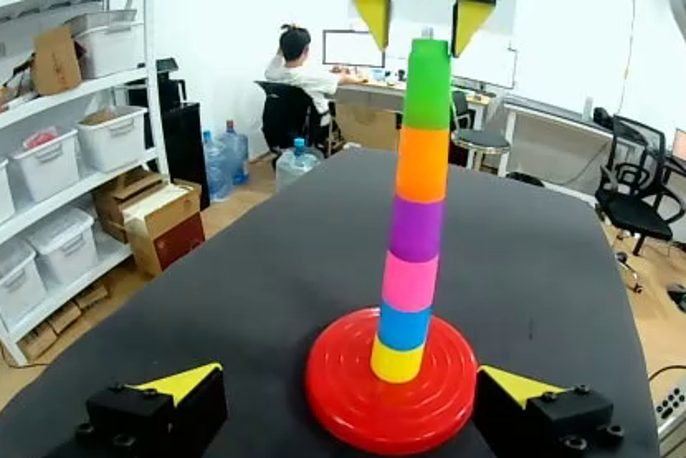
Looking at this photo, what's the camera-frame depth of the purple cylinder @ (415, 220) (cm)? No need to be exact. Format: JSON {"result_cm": 23}
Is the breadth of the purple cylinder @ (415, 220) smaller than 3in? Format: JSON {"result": true}
